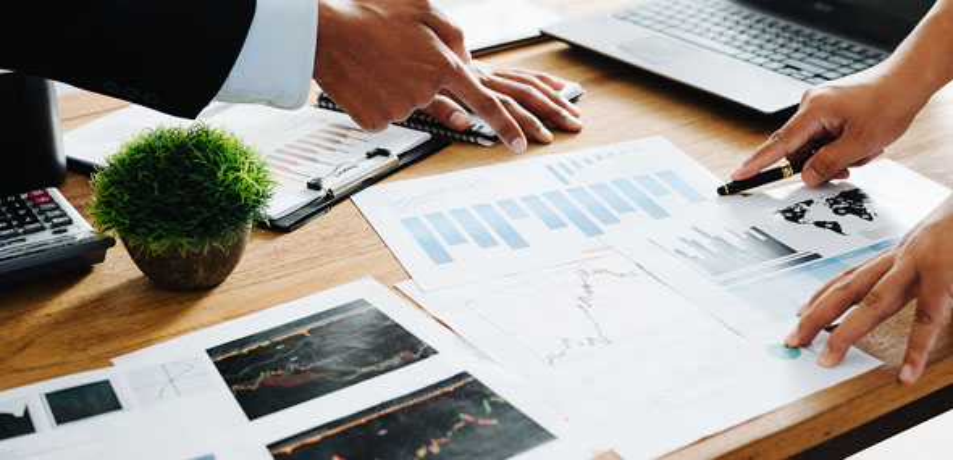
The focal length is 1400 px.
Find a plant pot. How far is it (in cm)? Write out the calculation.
Position in the image: (189, 265)
Endpoints: (139, 268), (238, 262)
Span in the image = √((238 - 139)² + (268 - 262)²) = 99 px
True span ≈ 6.0 cm
Distance from the camera = focal length × true span / span in the image = 1400 × 6.0 / 99 = 84.8 cm
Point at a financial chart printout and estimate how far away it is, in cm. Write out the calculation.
Position in the image: (532, 209)
Endpoints: (383, 238), (713, 176)
Span in the image = √((713 - 383)² + (238 - 176)²) = 336 px
True span ≈ 23.0 cm
Distance from the camera = focal length × true span / span in the image = 1400 × 23.0 / 336 = 95.8 cm
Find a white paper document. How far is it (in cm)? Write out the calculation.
Position in the image: (632, 351)
Endpoints: (399, 286), (874, 367)
Span in the image = √((874 - 399)² + (367 - 286)²) = 482 px
True span ≈ 27.5 cm
Distance from the camera = focal length × true span / span in the image = 1400 × 27.5 / 482 = 79.9 cm
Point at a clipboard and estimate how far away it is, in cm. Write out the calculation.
Position in the image: (364, 183)
Endpoints: (272, 230), (448, 141)
Span in the image = √((448 - 272)² + (230 - 141)²) = 197 px
True span ≈ 13.4 cm
Distance from the camera = focal length × true span / span in the image = 1400 × 13.4 / 197 = 95.2 cm
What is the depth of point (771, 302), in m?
0.845
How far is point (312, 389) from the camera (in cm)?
77.3
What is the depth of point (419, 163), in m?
1.034
